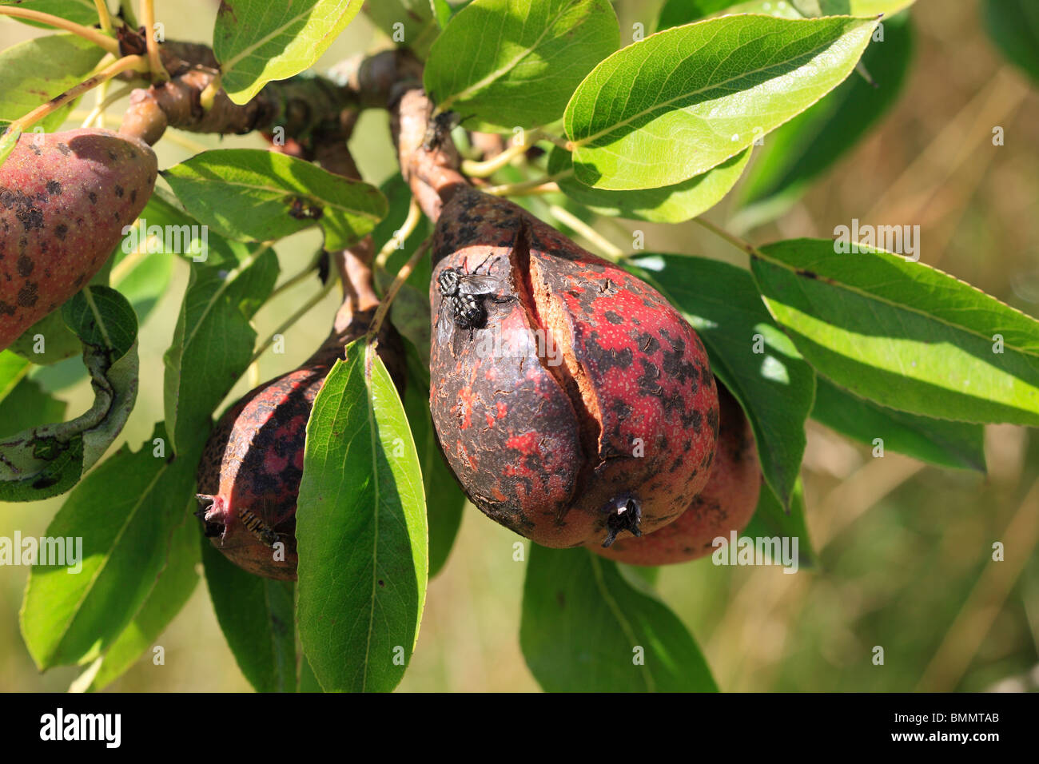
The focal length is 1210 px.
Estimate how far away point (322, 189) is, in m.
0.215
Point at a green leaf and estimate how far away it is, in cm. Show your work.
Position in the image: (362, 529)
Edges: (362, 339), (362, 688)
Size in the image = 688 - 339 = 349 px
True size ≈ 5.7 cm
Depth = focal length × true size / size in the image = 1210 × 5.7 / 349 = 19.8 cm
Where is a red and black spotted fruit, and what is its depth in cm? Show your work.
Position in the image: (560, 382)
Edges: (451, 197), (654, 528)
Size in the image = √((654 - 451)² + (528 - 197)²) = 388 px
True size ≈ 5.9 cm
Depth = focal length × true size / size in the image = 1210 × 5.9 / 388 = 18.4 cm
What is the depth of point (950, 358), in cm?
21.8
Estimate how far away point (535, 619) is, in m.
0.276
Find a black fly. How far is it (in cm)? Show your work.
Position in the image: (463, 300)
Edges: (443, 341), (481, 263)
Size in the image = √((481 - 443)² + (341 - 263)²) = 87 px
True size ≈ 1.3 cm
Depth = focal length × true size / size in the image = 1210 × 1.3 / 87 = 18.1 cm
